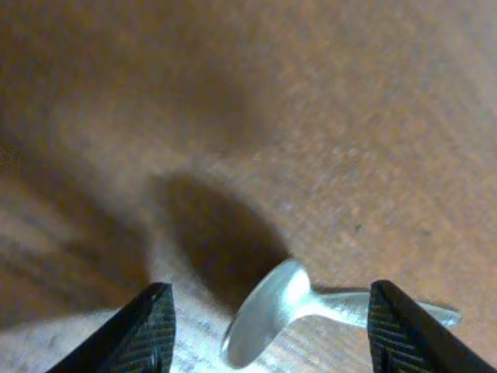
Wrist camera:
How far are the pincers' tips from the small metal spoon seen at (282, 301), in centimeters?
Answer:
2.9 centimeters
